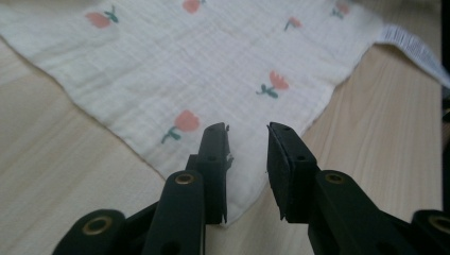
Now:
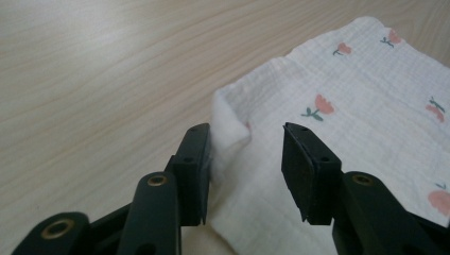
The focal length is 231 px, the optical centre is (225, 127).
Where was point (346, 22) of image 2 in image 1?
out of view
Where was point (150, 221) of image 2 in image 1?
on the gripper
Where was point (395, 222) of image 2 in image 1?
on the gripper
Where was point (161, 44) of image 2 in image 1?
out of view
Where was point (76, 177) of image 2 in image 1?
out of view
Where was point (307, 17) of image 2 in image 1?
out of view
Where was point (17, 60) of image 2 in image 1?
out of view
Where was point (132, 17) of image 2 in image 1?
out of view
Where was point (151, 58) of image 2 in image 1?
out of view
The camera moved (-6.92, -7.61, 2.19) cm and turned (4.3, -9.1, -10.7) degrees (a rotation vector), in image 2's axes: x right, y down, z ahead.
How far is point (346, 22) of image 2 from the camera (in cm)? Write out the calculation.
Same point in image 1: out of view, so can't triangulate
Depth ≈ 24.9 cm
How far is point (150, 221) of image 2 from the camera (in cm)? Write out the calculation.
Same point in image 1: it moves with the camera, so can't triangulate
Depth ≈ 5.5 cm
